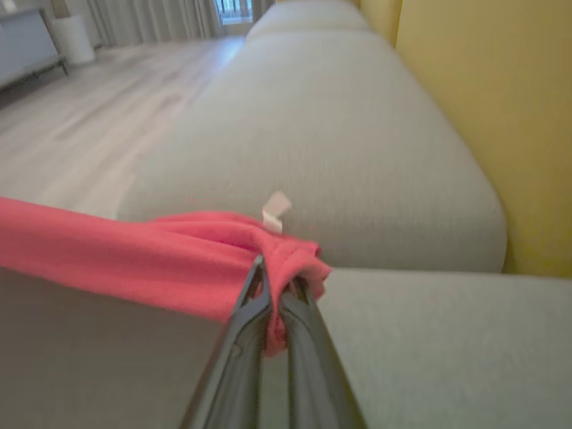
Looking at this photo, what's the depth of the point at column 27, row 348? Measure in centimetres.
20.2 centimetres
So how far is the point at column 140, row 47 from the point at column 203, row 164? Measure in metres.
3.275 metres
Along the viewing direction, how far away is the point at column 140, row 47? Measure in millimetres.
2966 millimetres
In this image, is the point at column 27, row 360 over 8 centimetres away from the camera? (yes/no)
Yes
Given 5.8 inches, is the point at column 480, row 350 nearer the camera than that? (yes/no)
No
